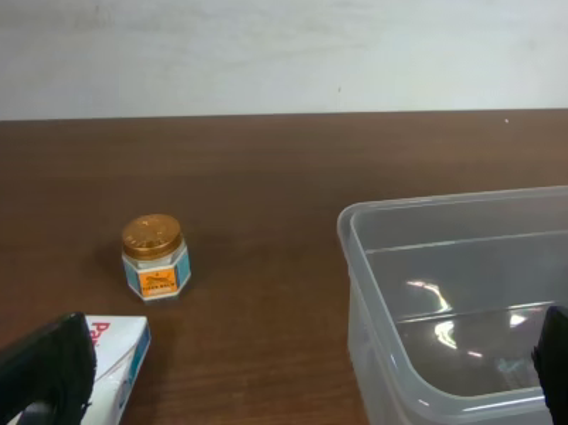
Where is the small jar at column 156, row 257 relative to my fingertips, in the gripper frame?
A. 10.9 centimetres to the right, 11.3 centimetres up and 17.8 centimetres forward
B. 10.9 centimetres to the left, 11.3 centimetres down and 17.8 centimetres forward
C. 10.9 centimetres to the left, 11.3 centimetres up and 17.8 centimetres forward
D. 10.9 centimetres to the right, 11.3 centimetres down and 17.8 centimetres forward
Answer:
B
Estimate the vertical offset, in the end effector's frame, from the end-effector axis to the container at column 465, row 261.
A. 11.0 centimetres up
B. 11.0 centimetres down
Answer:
B
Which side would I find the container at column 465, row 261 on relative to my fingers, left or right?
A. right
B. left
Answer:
A
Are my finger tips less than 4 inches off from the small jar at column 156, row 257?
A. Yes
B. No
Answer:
B
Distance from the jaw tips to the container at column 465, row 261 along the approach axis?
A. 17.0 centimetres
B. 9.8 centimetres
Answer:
A
